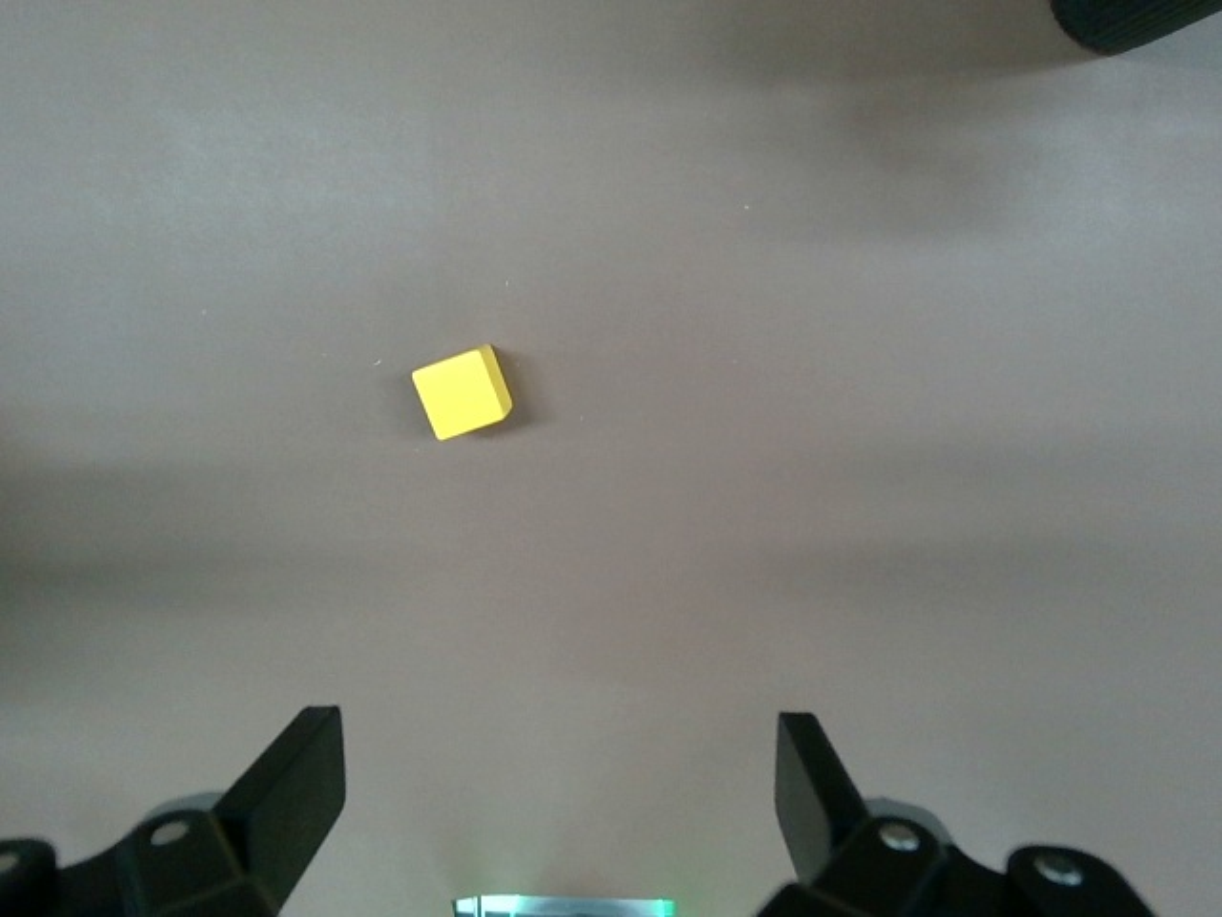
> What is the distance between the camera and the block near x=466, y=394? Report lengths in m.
0.492 m
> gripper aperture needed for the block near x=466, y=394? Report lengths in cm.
5.9 cm
